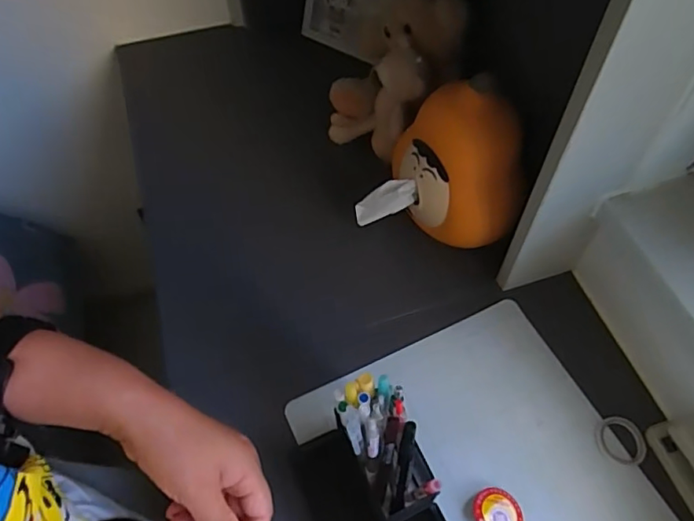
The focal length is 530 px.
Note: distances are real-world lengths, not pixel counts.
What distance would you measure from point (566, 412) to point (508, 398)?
0.198 ft

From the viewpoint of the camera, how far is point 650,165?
51.2cm

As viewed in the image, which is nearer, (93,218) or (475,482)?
(475,482)

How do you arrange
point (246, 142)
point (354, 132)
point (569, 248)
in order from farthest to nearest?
point (246, 142), point (354, 132), point (569, 248)

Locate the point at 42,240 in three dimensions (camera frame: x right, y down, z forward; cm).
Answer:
(-68.0, -4.3, 119.0)

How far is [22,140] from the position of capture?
1056 mm

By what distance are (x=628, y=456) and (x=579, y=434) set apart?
5.0 centimetres

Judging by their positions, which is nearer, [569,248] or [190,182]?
[569,248]

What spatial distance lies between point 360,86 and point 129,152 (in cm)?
57.8

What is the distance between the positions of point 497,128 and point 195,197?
828 mm

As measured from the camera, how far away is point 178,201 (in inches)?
47.82

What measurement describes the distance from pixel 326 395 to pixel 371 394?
5.55 inches

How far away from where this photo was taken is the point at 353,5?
0.871 meters

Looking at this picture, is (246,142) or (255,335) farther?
(246,142)

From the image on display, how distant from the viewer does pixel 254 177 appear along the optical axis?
1167 millimetres

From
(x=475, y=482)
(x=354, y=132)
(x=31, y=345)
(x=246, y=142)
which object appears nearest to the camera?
(x=31, y=345)

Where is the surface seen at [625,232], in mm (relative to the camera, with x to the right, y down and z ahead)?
(277, -28, 528)

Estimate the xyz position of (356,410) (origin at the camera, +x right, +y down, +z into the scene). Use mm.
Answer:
(8, 124, 433)

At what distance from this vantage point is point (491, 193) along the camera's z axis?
2.004ft

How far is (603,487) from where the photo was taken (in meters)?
0.522

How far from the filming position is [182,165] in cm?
114.8

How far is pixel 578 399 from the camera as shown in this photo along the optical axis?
56.2cm

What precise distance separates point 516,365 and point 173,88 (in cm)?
76.3
